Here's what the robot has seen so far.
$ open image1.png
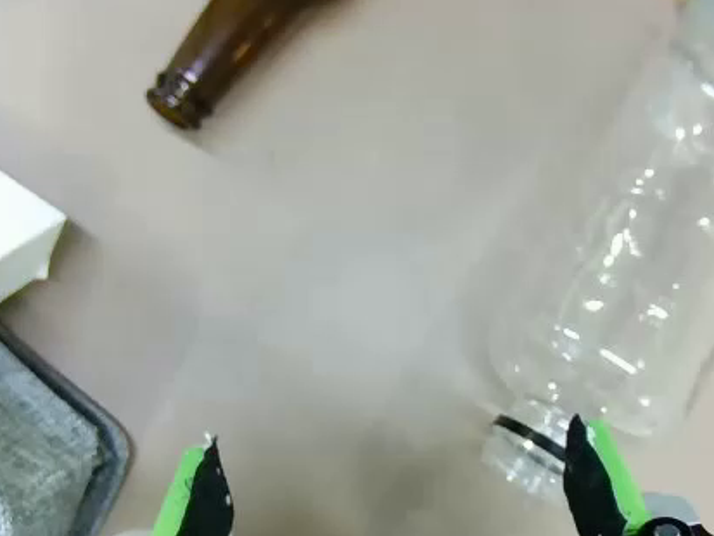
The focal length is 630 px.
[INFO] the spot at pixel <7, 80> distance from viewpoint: 25.4 cm.
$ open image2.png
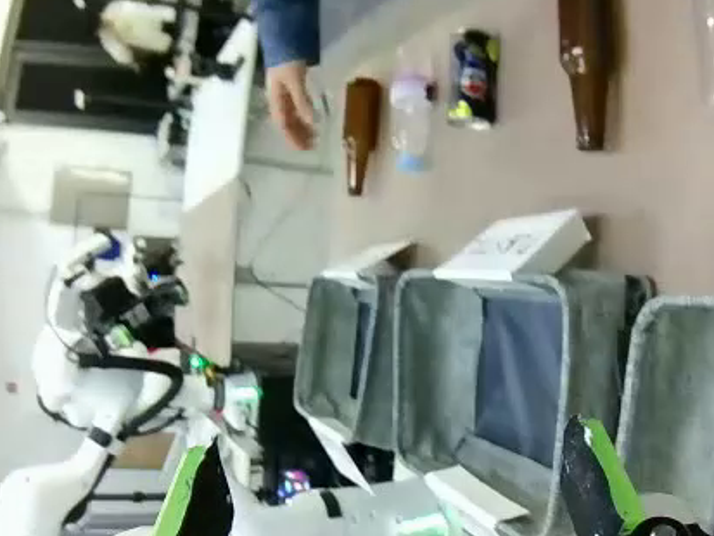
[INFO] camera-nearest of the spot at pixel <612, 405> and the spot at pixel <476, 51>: The spot at pixel <612, 405>.
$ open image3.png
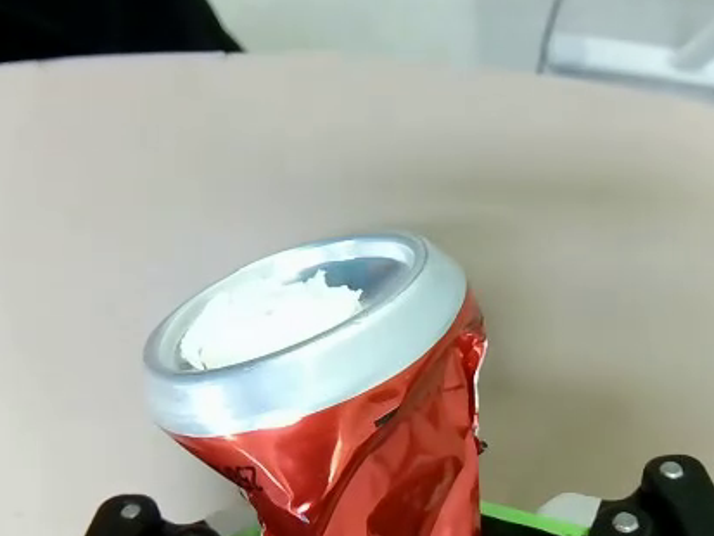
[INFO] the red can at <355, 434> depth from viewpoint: 9.0 cm.
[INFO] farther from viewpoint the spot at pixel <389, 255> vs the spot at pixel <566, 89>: The spot at pixel <566, 89>.
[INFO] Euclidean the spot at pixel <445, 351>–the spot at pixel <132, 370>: 10.7 cm.
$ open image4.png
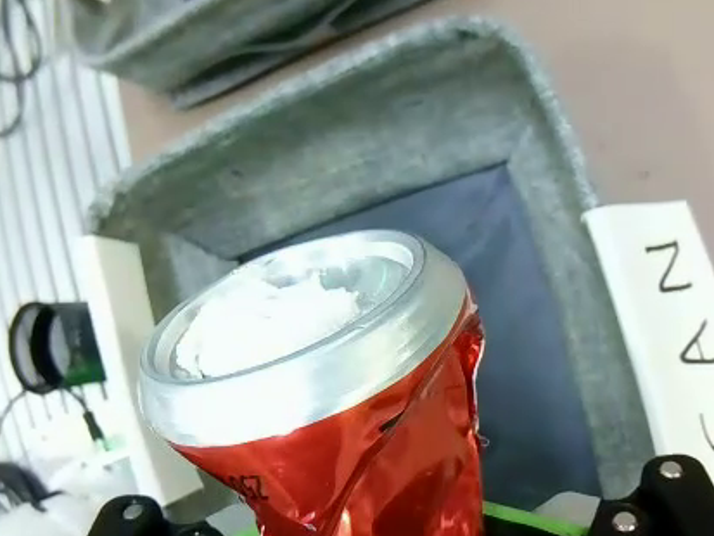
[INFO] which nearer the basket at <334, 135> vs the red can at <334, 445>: The red can.
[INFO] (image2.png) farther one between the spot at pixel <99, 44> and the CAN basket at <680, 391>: The spot at pixel <99, 44>.
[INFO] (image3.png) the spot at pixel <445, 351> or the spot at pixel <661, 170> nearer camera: The spot at pixel <445, 351>.
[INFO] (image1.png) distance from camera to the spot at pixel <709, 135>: 28.5 cm.
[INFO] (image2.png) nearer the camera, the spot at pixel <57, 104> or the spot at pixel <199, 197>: The spot at pixel <199, 197>.
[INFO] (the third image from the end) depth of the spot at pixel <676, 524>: 9.5 cm.
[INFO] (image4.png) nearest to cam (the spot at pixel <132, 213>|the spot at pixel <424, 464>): The spot at pixel <424, 464>.
